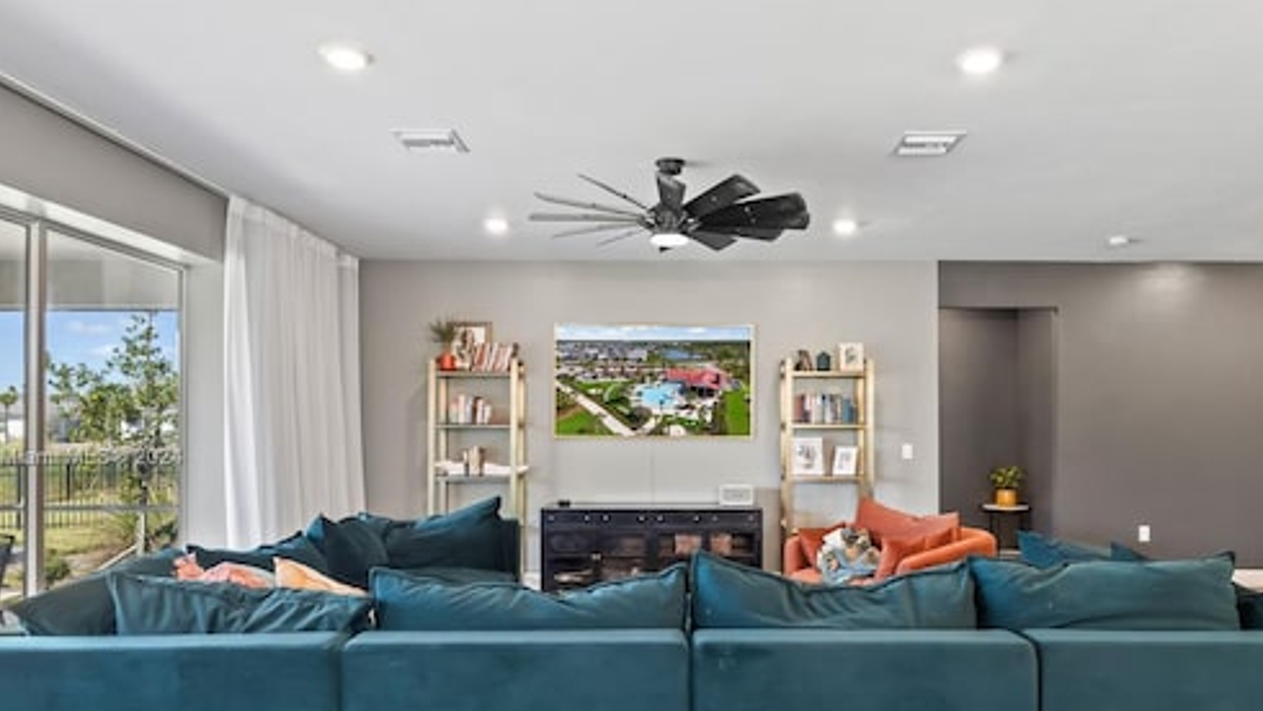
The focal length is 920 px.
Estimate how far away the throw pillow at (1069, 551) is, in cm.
310.2
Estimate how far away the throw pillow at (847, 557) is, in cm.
465.2
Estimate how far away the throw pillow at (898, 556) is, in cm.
481.6
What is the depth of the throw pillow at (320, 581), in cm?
285.5
